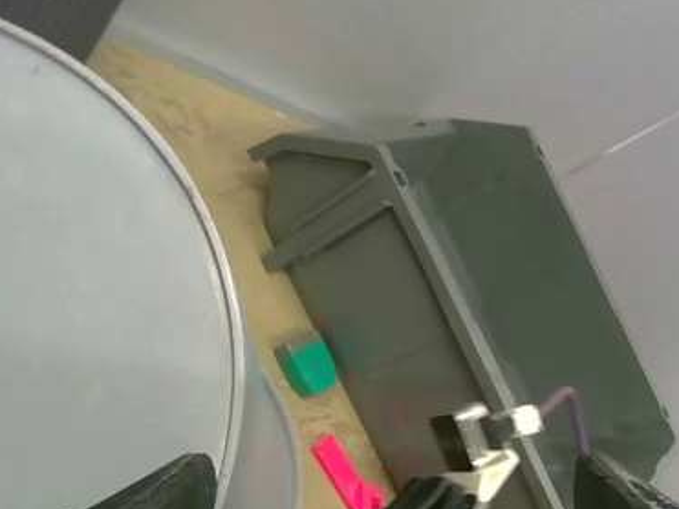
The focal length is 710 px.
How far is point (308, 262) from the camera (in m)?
0.635
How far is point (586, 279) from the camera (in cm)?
78.2
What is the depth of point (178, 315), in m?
0.235
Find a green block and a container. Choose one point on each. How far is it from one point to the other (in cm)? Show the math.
Green block: pixel (310, 363), depth: about 61.9 cm
Container: pixel (2, 270), depth: about 20.6 cm
Gap across the image: about 4.1 cm
Depth gap = 61.9 - 20.6 = 41.3 cm
Distance = sqrt(gap across the image^2 + depth gap^2) = sqrt(4.1^2 + 41.3^2) = 41.5 cm
